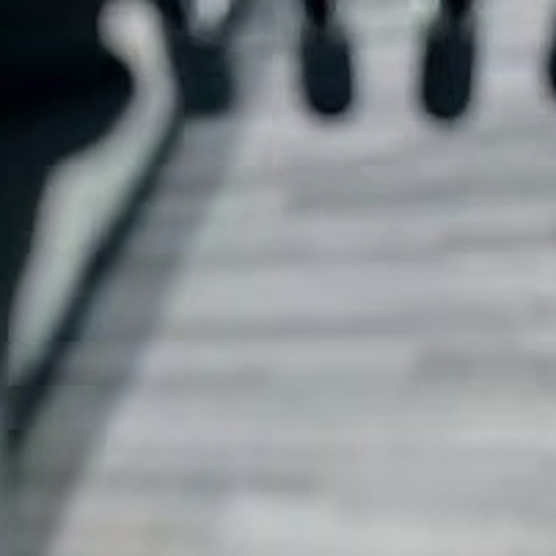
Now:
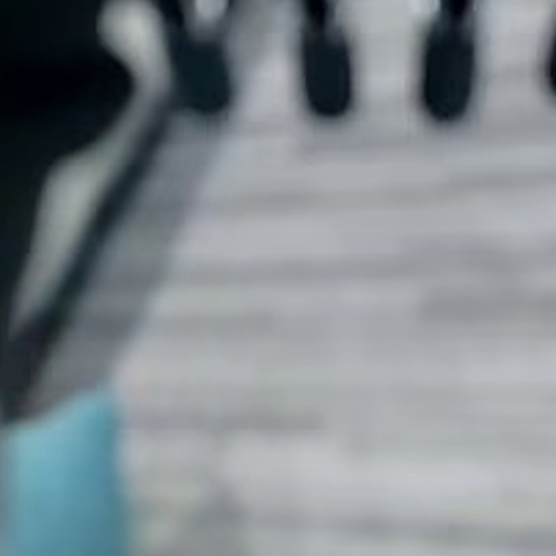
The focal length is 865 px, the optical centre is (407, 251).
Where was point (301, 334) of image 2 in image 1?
[290, 393]
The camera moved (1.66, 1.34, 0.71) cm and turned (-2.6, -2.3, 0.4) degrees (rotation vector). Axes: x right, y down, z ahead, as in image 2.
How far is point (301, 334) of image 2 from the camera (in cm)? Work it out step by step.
In image 1: (290, 393)
Lens distortion: small
Corrected for the turn = (290, 393) rotated by (2.6, 2.3, -0.4) degrees = (327, 353)
Disparity in x = 327 − 301 = 26 px
Pixels from centre = 327 − 407 = -80 px
Depth = (focal length × move right − pixels from centre × move ahead) / disparity = (865 × 1.66 − (-80) × 0.71) / 26 = (1435.9 − (-56.8)) / 26 = 1492.7 / 26 = 57.4 cm
